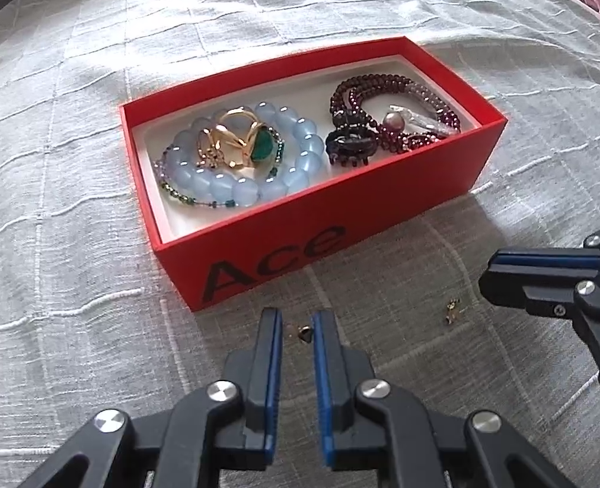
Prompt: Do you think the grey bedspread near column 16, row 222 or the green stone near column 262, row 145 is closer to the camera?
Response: The green stone

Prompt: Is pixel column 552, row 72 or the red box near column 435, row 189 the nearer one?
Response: The red box near column 435, row 189

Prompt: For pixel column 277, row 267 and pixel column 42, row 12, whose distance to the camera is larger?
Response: Pixel column 42, row 12

